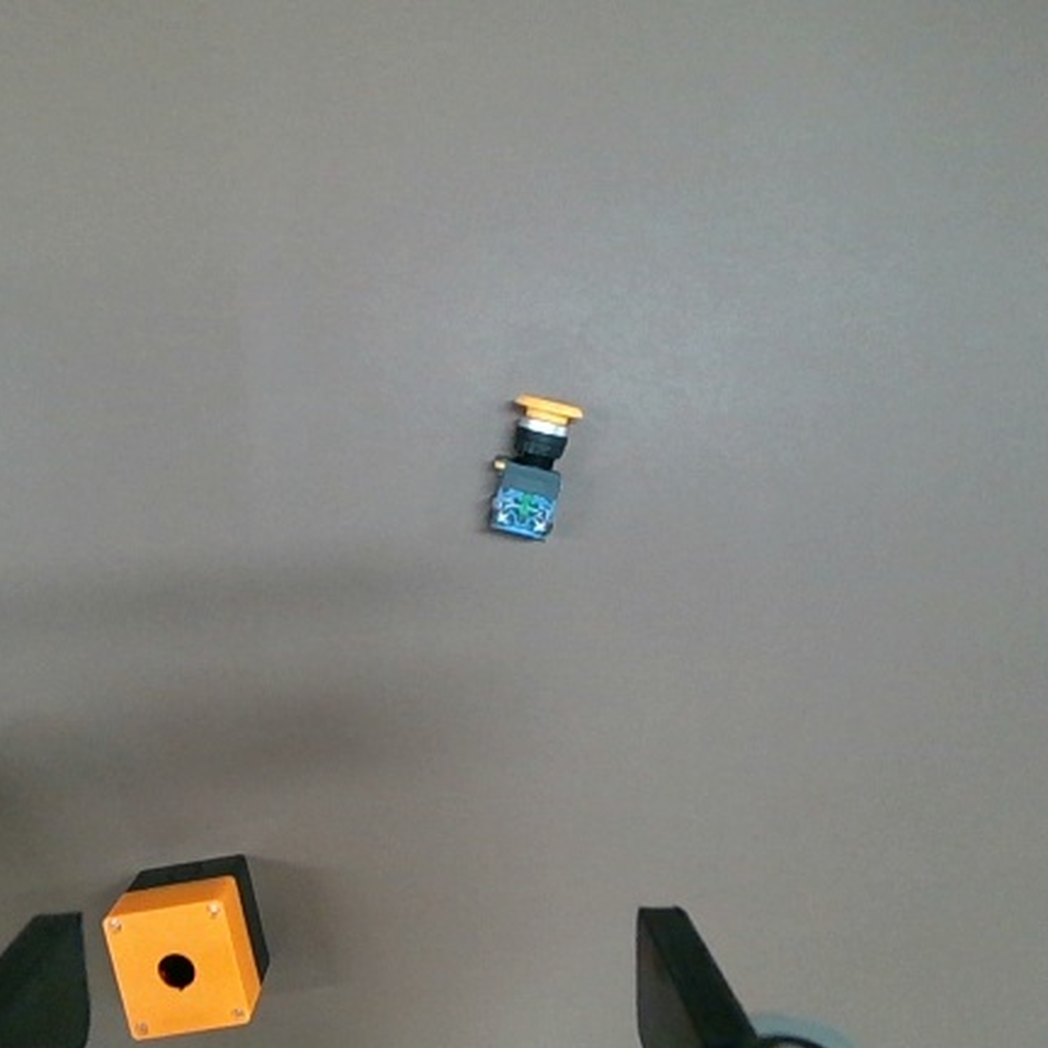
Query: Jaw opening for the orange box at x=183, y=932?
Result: Probably around 8.9 centimeters.
